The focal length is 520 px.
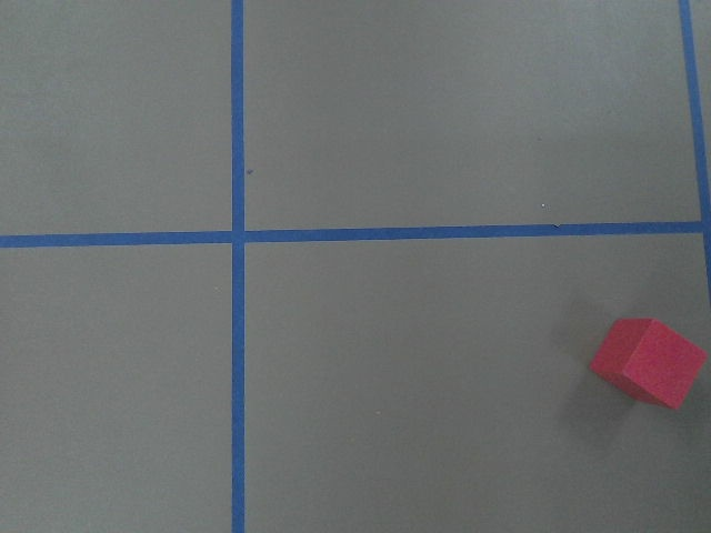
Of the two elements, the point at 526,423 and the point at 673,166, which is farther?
the point at 673,166

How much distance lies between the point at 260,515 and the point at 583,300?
12.44 inches

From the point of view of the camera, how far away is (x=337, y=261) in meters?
0.425

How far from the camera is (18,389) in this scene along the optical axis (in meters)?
0.401

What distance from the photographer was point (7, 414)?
0.399 metres

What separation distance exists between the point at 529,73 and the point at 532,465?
1.089 ft

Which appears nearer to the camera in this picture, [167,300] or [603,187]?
[167,300]

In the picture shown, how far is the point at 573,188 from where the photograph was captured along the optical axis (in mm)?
442

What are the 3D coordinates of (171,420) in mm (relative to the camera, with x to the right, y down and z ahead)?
(-145, 120, 406)

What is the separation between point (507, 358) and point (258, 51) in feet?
1.087

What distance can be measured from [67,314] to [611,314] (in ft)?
1.459

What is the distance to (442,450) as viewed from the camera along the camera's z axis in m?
0.416

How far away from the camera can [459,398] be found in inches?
16.57

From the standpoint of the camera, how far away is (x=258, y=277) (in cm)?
42.0

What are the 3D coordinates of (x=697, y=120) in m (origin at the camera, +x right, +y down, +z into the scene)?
(0.303, -0.131, 0.455)

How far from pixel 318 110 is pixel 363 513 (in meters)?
0.331

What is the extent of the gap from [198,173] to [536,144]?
0.287 meters

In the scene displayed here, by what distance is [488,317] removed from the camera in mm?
428

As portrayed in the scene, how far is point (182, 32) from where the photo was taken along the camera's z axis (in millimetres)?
435

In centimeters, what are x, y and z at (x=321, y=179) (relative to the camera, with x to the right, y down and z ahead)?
(-2.8, -7.5, 43.0)

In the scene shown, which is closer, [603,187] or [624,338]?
[624,338]
